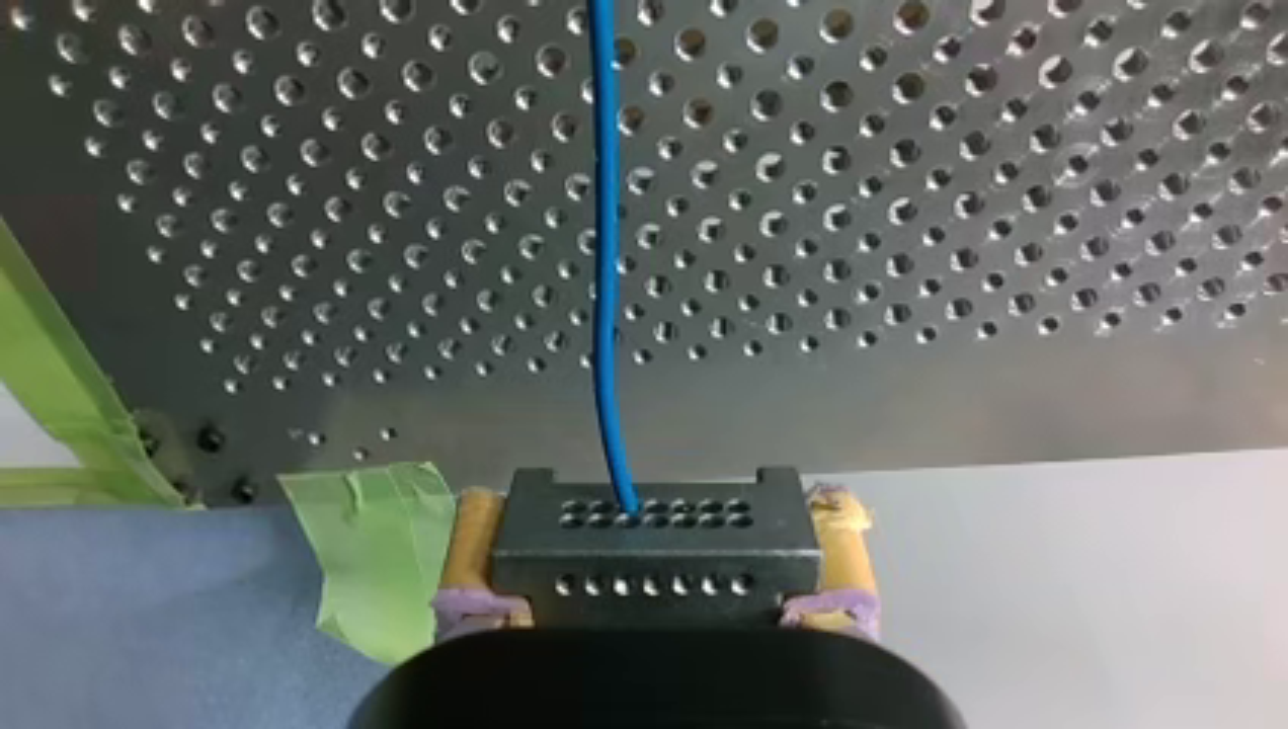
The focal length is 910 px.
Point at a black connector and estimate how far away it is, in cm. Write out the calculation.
Pixel: (645, 563)
Endpoints: (493, 546), (818, 546)
Apparent span = 818 - 493 = 325 px
Actual span ≈ 3.7 cm
Depth = focal length · actual span / apparent span = 910 · 3.7 / 325 = 10.4 cm
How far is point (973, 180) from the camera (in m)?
0.279
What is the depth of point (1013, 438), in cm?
35.0
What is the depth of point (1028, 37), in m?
0.252
